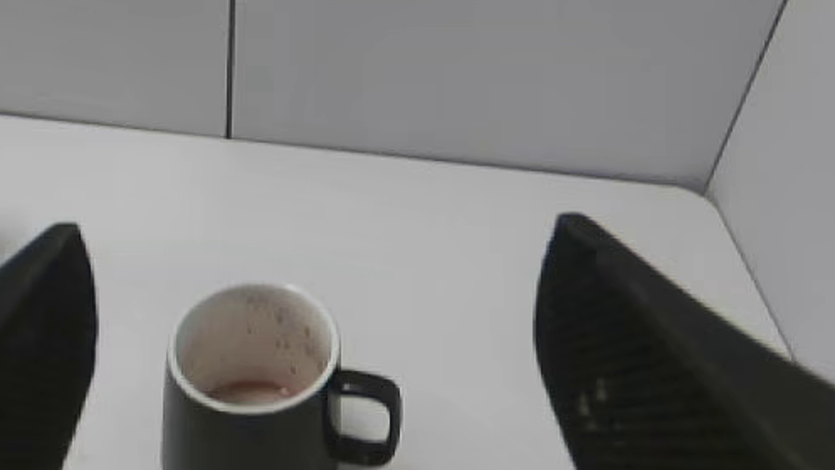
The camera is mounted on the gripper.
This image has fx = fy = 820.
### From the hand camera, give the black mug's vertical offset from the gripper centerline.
201 mm down

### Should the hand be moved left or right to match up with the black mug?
left

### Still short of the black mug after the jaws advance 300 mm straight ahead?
no

